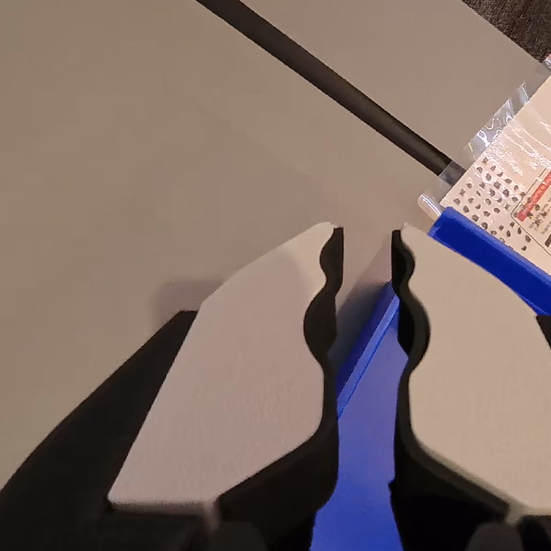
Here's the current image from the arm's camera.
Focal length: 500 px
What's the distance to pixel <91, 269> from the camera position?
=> 32.7 centimetres
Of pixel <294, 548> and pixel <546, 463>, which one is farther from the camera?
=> pixel <294, 548>
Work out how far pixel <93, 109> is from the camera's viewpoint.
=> 35.4 centimetres
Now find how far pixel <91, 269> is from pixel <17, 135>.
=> 9.7 centimetres
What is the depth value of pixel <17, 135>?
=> 34.3 centimetres
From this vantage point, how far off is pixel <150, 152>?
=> 35.2 centimetres
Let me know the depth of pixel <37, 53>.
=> 35.9 centimetres
